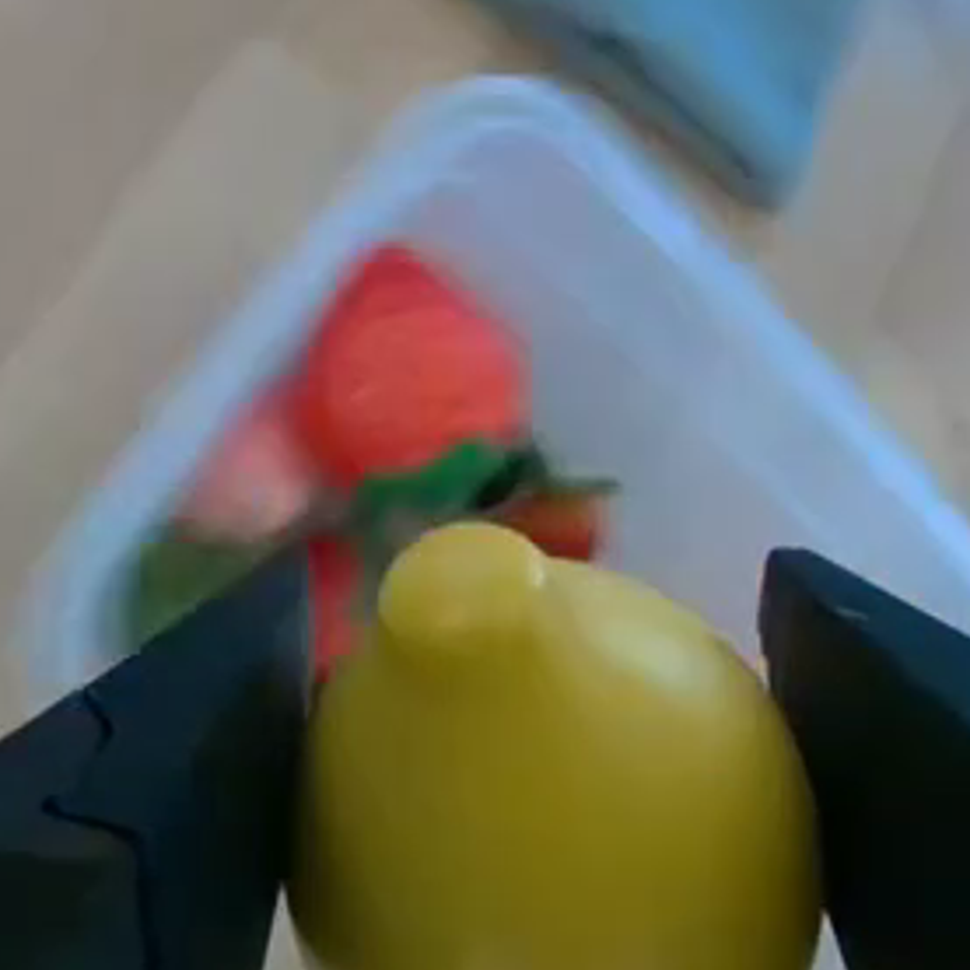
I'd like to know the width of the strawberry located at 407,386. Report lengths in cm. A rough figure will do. 4
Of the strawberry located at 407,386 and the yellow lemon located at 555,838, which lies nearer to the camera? yellow lemon
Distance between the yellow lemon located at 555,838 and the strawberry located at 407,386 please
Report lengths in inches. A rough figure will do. 6
